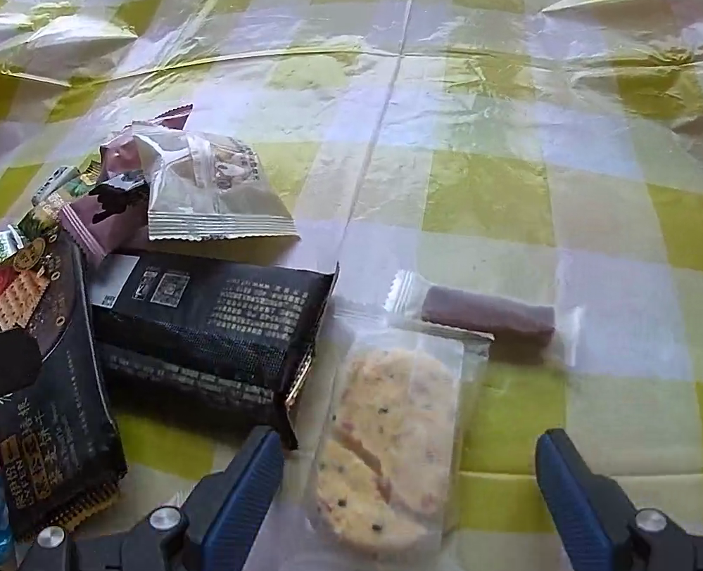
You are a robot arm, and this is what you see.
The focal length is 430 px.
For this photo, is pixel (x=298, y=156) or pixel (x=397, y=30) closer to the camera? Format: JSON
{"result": "pixel (x=298, y=156)"}
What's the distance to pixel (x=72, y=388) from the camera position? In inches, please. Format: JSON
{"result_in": 4.7}
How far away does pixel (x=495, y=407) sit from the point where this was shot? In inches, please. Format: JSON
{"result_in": 5.1}
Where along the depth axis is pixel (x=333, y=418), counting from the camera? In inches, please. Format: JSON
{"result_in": 4.7}
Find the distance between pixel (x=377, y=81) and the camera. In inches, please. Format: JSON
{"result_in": 9.6}
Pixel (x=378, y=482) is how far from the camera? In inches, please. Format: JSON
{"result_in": 4.2}
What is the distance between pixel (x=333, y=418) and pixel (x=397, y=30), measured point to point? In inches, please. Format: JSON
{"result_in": 10.5}
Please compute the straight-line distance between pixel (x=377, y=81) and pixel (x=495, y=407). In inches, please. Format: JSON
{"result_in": 8.0}
